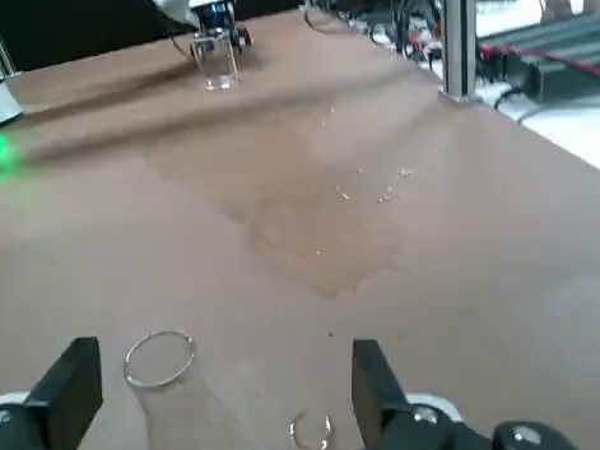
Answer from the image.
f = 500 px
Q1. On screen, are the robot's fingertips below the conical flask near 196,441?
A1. no

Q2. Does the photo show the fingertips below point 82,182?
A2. yes

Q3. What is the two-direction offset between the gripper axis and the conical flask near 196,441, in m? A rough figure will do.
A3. left 0.03 metres; down 0.16 metres

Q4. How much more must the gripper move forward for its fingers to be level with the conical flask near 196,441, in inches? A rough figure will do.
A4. 7 inches

